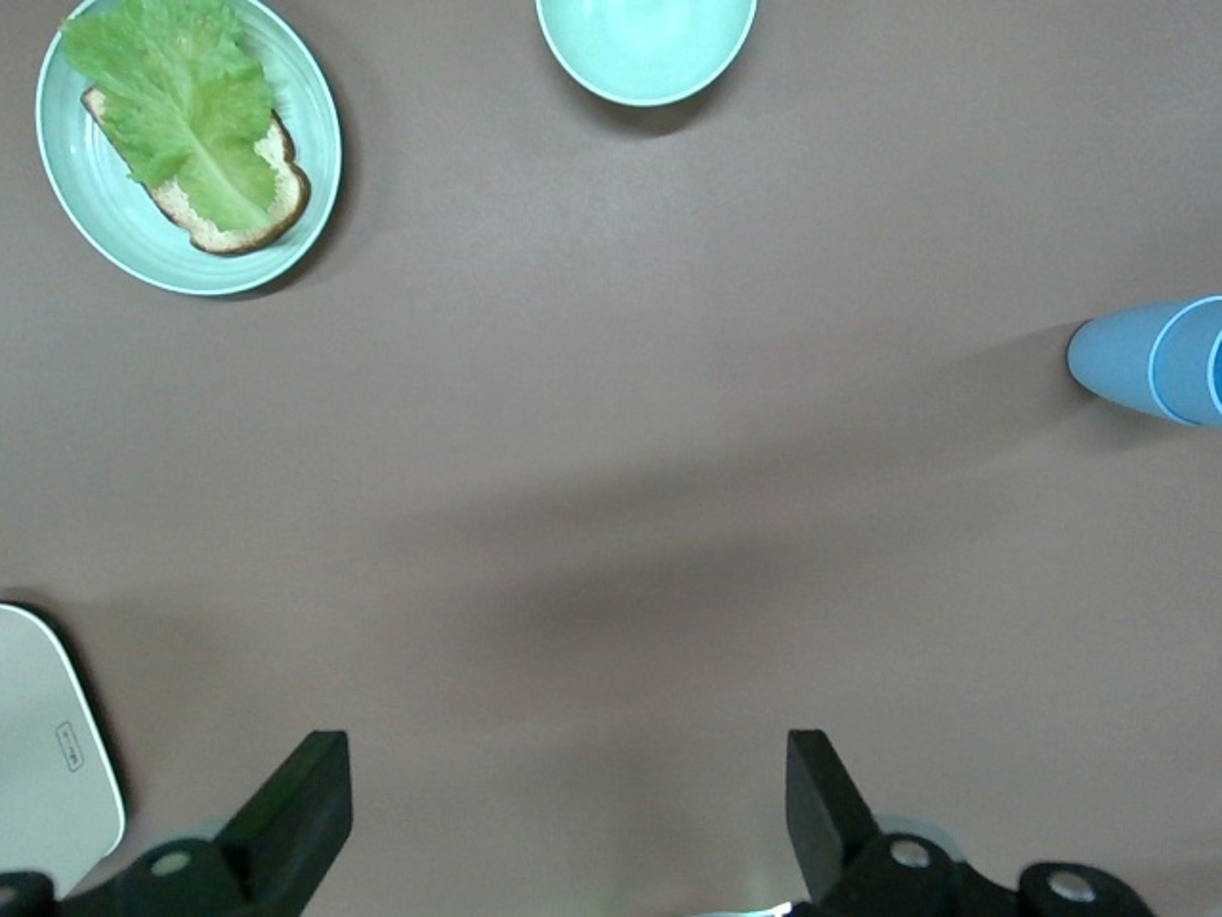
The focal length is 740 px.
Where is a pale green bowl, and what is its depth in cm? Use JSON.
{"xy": [648, 42], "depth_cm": 48.3}
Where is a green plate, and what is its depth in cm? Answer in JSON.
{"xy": [86, 201], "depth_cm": 50.1}
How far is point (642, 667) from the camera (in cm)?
59.0
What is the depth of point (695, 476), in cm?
55.7
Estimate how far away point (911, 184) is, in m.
0.513
